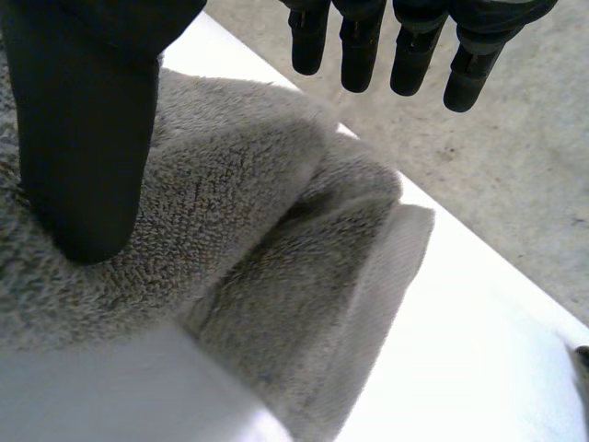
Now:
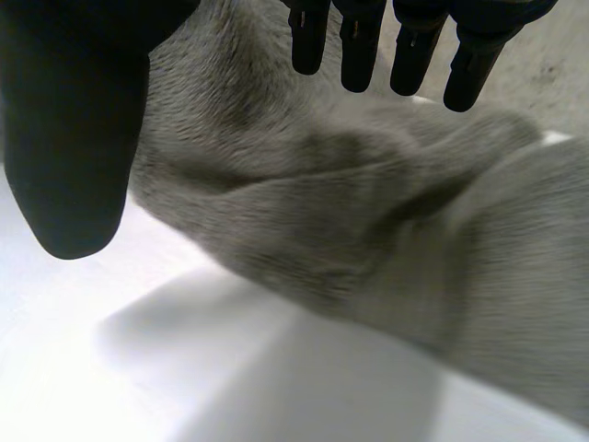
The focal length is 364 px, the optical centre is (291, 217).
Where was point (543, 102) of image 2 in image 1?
[437, 174]
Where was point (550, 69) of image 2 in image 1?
[451, 150]
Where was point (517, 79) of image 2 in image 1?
[426, 147]
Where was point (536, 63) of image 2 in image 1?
[443, 140]
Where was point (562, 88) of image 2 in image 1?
[454, 169]
